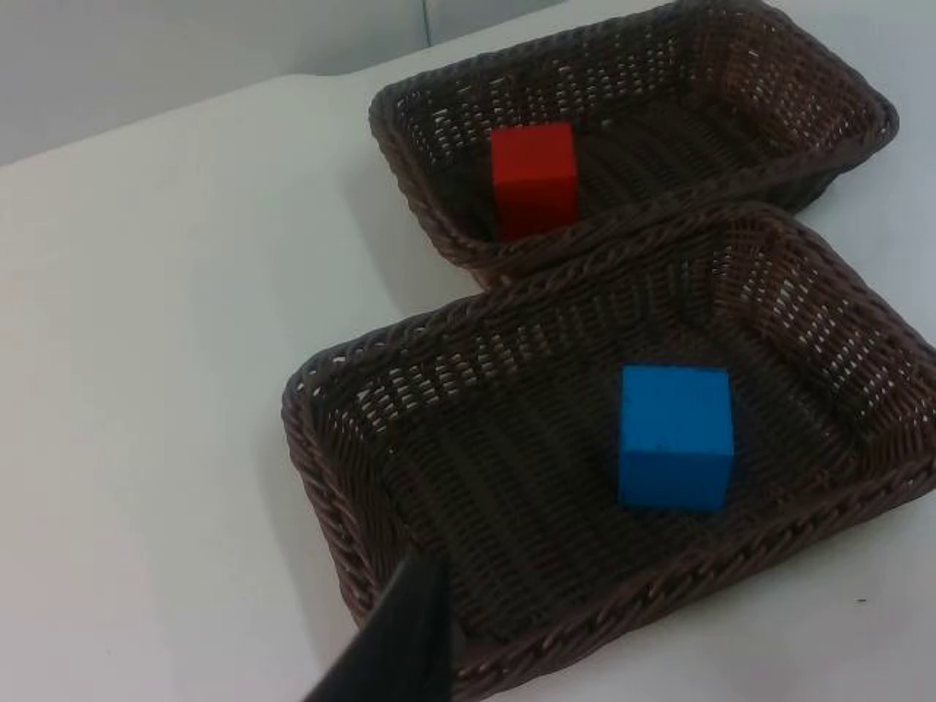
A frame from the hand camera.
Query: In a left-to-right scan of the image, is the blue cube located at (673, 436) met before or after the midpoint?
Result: after
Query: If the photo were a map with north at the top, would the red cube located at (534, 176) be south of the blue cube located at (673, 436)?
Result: no
